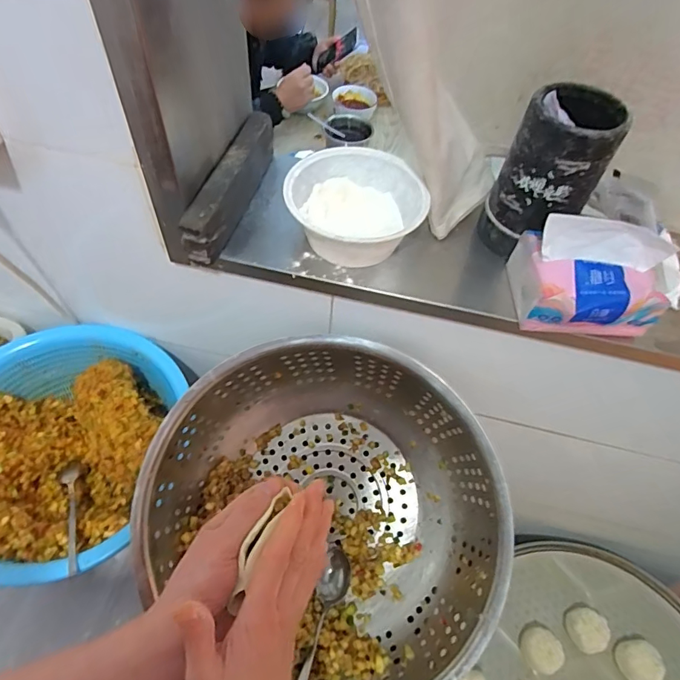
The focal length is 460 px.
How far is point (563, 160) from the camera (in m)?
0.41
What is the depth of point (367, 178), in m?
0.45
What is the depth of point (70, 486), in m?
0.56
